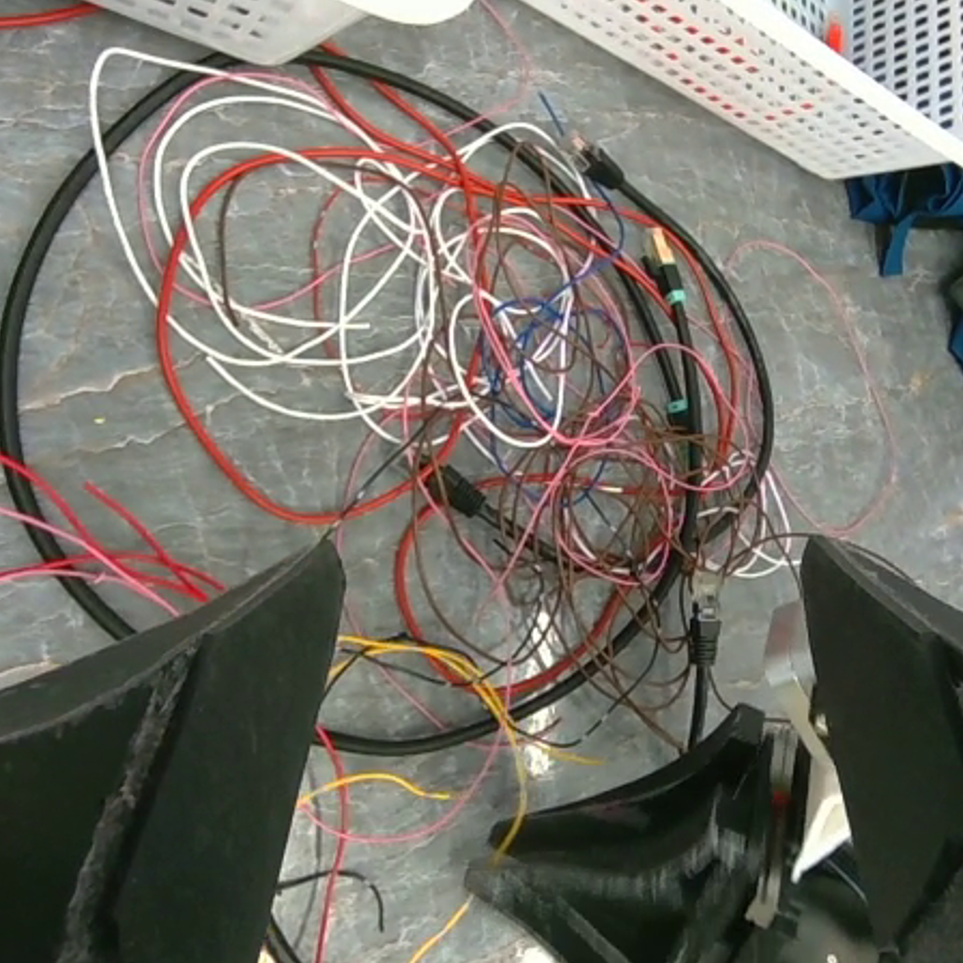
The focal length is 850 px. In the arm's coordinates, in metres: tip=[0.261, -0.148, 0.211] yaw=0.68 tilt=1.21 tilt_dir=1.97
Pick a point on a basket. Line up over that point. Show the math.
Basket: pixel (742, 24)
Going straight down, the gripper lands at: (248, 613)
Offset right in the picture ≈ 0.167 m
Offset up in the picture ≈ 0.266 m
Picture right, in the arm's axes = (cos(yaw), sin(yaw)) = (cos(0.68), sin(0.68)) = (0.778, 0.629)
Picture up, in the arm's axes = (-sin(yaw), cos(yaw)) = (-0.629, 0.778)
Move = offset right · picture right + offset up · picture up = 0.167 · (0.778, 0.629) + 0.266 · (-0.629, 0.778) = (-0.037, 0.312) m
Target = tip + move = (0.261, -0.148) + (-0.037, 0.312) = (0.224, 0.164) m
Length of the move = √((-0.037)² + 0.312²) = 0.314 m
Lined up already (within 0.02 m)? 0.314 ≥ 0.02, so no
